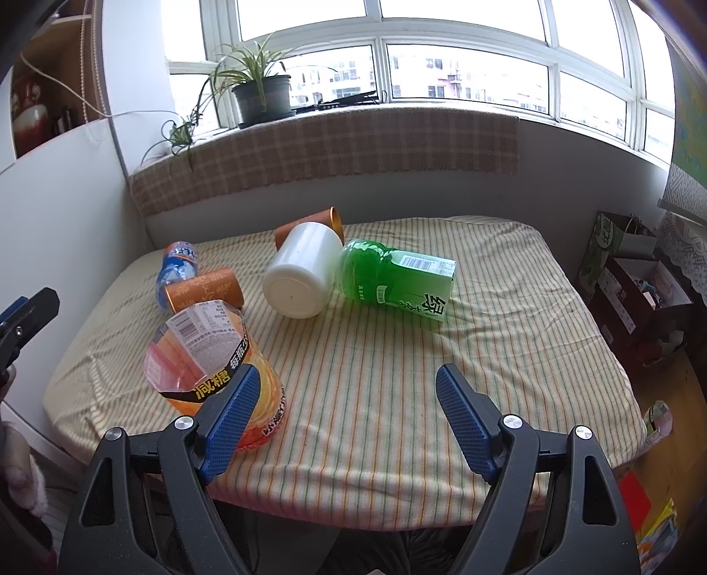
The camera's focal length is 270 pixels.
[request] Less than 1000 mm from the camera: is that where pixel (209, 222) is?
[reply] Yes
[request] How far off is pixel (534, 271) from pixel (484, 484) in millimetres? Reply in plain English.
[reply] Roughly 277 mm in a straight line.
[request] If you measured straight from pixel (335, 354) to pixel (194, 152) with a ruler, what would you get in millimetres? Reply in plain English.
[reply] Close to 541 mm.
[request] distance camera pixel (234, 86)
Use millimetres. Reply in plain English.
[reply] Close to 460 mm.
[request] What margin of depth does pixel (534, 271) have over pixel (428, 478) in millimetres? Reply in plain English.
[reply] Close to 147 mm.
